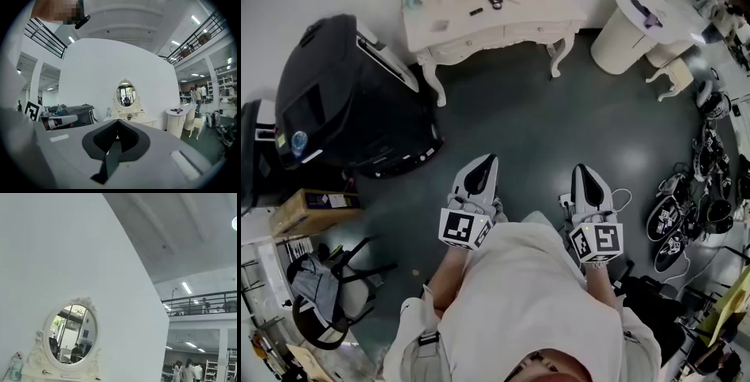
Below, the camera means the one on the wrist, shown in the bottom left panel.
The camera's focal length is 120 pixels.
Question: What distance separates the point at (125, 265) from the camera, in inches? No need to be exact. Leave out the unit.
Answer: 70

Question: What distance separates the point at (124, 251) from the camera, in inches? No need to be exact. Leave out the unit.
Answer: 73

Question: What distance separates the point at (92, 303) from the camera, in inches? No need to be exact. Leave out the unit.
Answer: 51

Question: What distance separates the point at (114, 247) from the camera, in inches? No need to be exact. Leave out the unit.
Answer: 68

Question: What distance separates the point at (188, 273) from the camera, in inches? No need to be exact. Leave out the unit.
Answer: 193

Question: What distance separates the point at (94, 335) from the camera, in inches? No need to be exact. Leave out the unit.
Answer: 49

